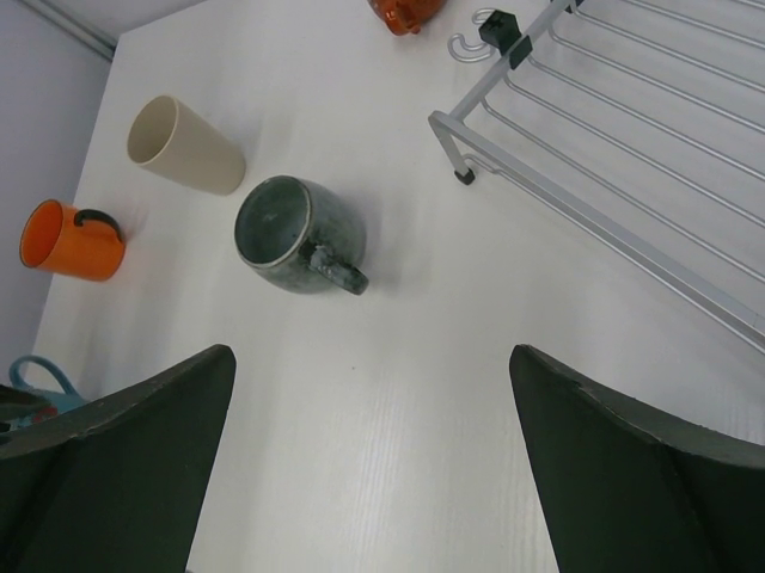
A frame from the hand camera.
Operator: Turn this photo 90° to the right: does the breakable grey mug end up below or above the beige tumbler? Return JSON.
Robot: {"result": "below"}
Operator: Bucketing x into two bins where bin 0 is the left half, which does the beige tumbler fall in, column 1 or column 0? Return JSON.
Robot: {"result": "column 0"}
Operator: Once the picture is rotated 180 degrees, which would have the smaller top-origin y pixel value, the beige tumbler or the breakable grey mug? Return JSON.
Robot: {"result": "the breakable grey mug"}
